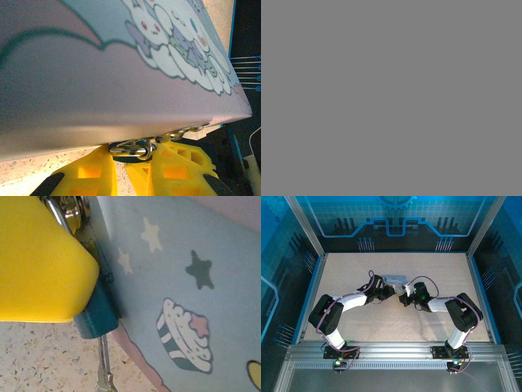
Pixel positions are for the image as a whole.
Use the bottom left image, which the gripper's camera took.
Taking depth into account, what's the distance between the padlock @ (x=95, y=313) and the printed tin box @ (x=238, y=304), in cm? Digits only. 4
Taking depth into account, what's the distance between the point at (x=61, y=236) and the point at (x=10, y=312), in cm? Digits only. 2
Taking depth into account, what's the distance between the point at (x=45, y=357) and the point at (x=62, y=207), in cm? Digits only. 12
Taking depth into account, what's the distance between the point at (x=183, y=358) and the point at (x=133, y=205), in cm? Digits only. 4
Give the depth of the point at (x=183, y=358) relative to the camera. (Unit: cm) Digits only. 7
